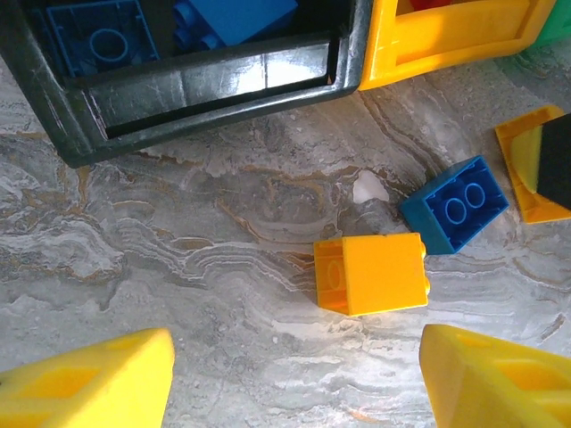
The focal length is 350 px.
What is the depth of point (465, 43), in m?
0.171
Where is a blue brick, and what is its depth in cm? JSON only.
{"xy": [455, 203], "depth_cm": 17.6}
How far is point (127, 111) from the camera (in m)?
0.117
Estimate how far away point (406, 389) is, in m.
0.176
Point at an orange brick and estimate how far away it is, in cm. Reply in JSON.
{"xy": [370, 274], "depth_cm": 14.3}
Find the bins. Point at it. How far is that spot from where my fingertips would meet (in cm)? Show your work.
Where the fingertips would meet: pixel (294, 346), depth ≈ 9.3 cm
Bins: pixel (224, 89), depth ≈ 12.9 cm
Forward = object depth - fingertip depth = 12.9 - 9.3 = 3.6 cm
Right of the fingertips ≈ -2.6 cm
Down from the fingertips ≈ -8.1 cm
Straight-line distance = √(forward² + right² + down²) = √(3.6² + (-2.6)² + (-8.1)²) = 9.2 cm
